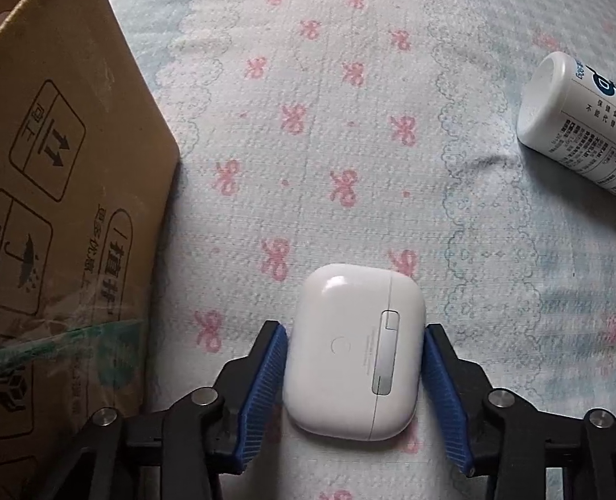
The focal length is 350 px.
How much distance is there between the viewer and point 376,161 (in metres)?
0.135

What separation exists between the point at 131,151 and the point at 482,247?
0.440 feet

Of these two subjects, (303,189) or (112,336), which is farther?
(303,189)

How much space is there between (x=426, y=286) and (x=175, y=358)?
0.097 metres

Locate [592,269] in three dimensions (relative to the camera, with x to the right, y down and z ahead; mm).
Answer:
(128, 9, 119)

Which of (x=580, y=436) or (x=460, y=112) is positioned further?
(x=460, y=112)

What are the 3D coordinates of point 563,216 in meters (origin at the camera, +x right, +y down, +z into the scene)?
(0.114, -0.015, 0.126)

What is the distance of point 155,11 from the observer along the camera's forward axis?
0.555ft

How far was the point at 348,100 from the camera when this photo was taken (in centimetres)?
14.4

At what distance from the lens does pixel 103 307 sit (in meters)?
0.095

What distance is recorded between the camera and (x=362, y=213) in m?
0.130

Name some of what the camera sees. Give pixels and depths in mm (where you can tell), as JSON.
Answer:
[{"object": "white pill bottle", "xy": [611, 131], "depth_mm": 100}, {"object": "white earbud case", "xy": [354, 353], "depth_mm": 105}, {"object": "open cardboard box", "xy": [30, 236]}]

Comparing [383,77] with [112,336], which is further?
[383,77]

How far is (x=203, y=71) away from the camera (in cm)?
15.3

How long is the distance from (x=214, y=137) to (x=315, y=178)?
1.92 inches

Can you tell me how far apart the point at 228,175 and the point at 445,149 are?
0.091 m

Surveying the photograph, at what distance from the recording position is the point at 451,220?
0.128m

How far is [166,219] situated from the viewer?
0.441 feet
